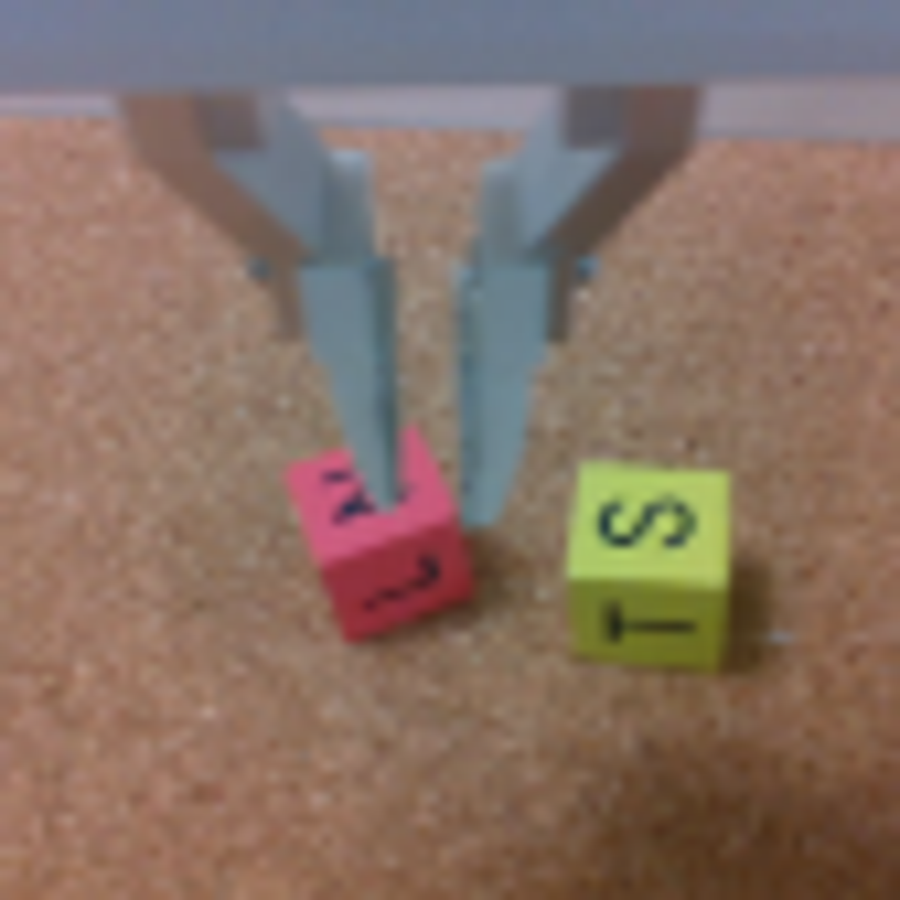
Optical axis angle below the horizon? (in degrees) 48°
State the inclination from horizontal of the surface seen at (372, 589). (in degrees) 90°
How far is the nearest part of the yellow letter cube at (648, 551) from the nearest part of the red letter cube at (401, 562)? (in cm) 2.4 centimetres
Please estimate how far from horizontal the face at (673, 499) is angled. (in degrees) 4°
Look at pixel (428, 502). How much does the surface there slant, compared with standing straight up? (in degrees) 88°
